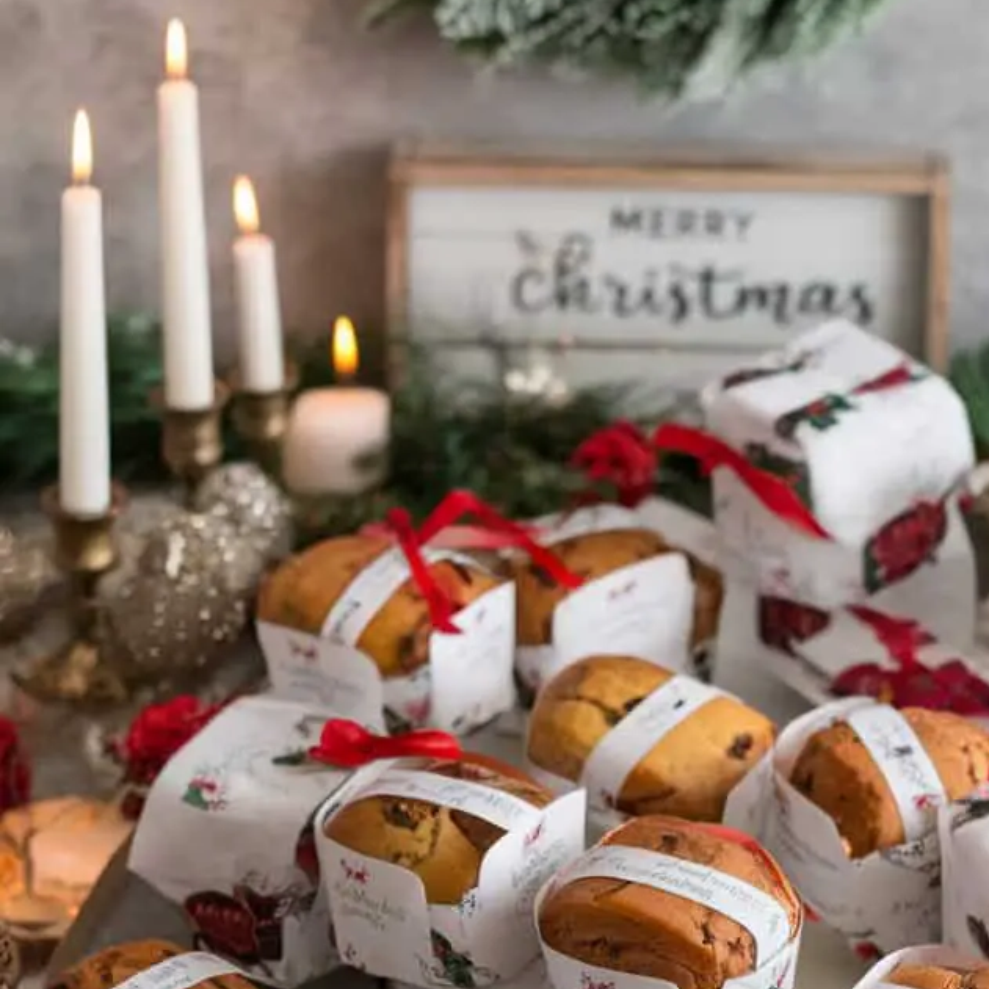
depth of the red ribbon at pixel 740,470
Answer: 1.67 meters
